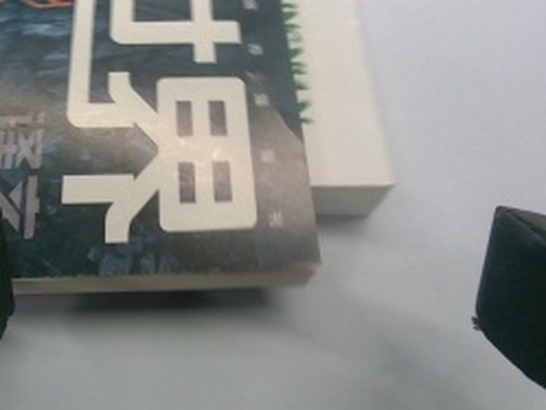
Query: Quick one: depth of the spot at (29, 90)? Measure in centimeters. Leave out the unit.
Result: 11
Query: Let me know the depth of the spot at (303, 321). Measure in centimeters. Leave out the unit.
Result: 12
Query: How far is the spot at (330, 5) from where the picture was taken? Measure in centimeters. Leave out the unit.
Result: 15
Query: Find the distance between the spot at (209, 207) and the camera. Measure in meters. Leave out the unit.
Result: 0.10
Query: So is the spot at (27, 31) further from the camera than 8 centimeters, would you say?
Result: yes
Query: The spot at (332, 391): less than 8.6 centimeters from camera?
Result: no
